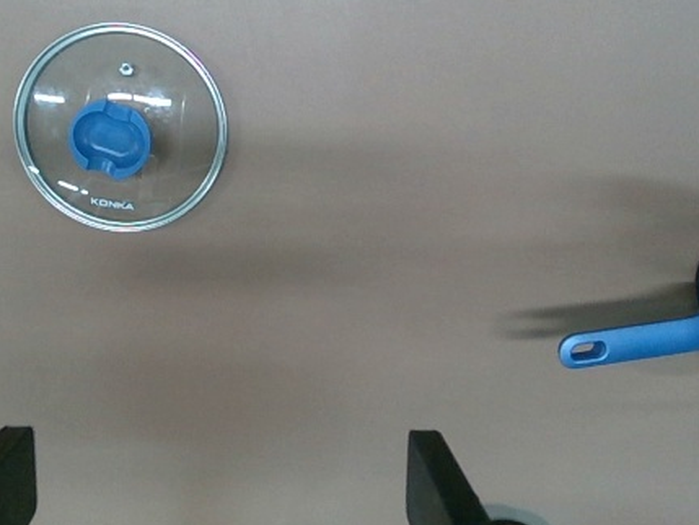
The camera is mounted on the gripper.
> Laying a cloth over one half of the frame, right or left, which half leaves the lid uncovered?
right
> Is there more horizontal room between the lid and the right edge of the photo than between it and the left edge?
yes
